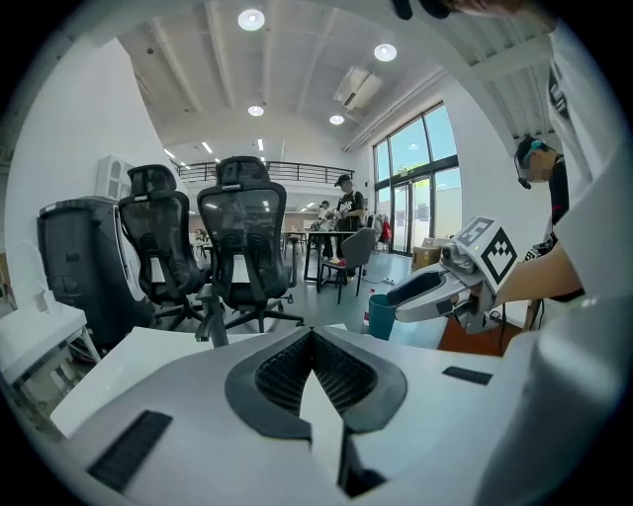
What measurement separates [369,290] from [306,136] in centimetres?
570.2

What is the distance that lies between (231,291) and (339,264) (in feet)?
3.424

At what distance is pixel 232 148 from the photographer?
4481mm

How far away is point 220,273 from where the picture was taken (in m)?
0.831

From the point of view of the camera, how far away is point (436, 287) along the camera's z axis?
168 mm

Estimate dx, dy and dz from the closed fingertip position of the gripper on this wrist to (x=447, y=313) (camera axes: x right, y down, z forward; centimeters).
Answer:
(16.4, 2.4, 3.6)

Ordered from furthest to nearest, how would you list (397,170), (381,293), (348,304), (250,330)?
(397,170)
(381,293)
(348,304)
(250,330)

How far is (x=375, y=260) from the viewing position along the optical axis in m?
3.673

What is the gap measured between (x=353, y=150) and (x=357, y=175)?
3.565 feet

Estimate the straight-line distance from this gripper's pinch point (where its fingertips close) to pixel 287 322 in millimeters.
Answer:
1247

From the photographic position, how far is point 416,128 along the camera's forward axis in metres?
3.079

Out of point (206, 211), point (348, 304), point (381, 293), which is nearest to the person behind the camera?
point (206, 211)

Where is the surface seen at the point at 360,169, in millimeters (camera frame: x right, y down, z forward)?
(1845, -3320, 5270)

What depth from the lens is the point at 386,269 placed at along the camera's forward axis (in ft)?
9.372

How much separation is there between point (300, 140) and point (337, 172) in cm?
186.1

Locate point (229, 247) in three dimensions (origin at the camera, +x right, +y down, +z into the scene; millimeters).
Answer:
(-450, -34, 746)

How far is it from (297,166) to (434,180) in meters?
4.415

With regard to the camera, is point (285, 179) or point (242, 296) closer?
point (242, 296)

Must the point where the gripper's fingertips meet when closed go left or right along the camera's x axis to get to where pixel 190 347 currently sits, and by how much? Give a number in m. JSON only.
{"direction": "left", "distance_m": 0.340}

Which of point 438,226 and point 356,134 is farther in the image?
point 356,134

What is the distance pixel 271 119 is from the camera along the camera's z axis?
421.1cm

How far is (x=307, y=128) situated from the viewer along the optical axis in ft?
15.067

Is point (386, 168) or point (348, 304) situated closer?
point (348, 304)

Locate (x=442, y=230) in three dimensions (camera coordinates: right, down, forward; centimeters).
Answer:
(322.7, -57.8, 303.4)

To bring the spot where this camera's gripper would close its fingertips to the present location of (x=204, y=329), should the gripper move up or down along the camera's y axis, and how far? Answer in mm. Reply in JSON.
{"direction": "down", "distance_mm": 87}

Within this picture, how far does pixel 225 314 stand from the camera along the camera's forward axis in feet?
3.907

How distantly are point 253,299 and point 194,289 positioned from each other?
18.17 inches
